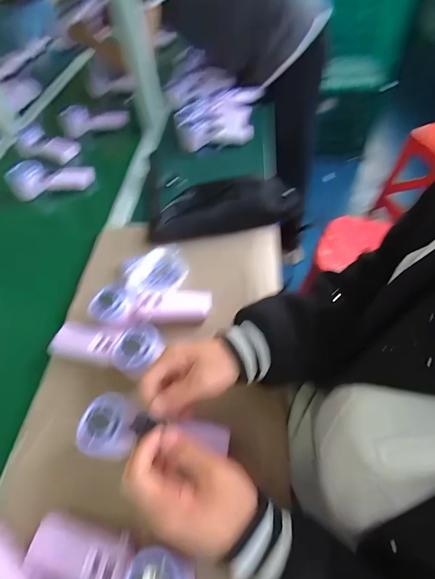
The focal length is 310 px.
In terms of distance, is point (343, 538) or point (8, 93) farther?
point (8, 93)

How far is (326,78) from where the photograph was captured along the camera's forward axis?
1.373 meters

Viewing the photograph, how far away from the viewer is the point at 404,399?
24.6 centimetres

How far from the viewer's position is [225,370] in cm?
32.2

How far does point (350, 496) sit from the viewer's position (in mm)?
296

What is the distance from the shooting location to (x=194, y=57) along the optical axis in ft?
3.333

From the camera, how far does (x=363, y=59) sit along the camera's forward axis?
4.980 ft

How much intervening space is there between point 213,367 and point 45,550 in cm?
23.9

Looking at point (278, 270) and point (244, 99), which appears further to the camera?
point (244, 99)

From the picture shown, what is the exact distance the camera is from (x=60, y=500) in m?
0.352

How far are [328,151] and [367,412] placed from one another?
1806mm

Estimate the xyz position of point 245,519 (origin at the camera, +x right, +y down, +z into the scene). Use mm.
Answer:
(23, 184, 251)

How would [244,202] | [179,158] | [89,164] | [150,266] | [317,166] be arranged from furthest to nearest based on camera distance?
[317,166]
[89,164]
[179,158]
[244,202]
[150,266]

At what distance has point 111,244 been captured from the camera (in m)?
0.565

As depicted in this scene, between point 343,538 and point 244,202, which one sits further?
point 244,202

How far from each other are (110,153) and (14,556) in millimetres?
922

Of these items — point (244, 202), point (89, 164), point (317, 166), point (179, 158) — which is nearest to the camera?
point (244, 202)

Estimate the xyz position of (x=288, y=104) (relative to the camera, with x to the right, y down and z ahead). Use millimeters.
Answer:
(248, -643, 1089)

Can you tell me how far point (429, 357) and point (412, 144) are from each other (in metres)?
1.553

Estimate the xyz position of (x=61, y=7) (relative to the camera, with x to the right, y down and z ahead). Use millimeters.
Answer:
(-767, -1389, 1539)

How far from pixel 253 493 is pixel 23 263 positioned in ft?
2.400

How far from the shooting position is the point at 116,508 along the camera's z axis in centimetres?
33.5

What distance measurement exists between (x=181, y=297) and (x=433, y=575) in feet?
1.246
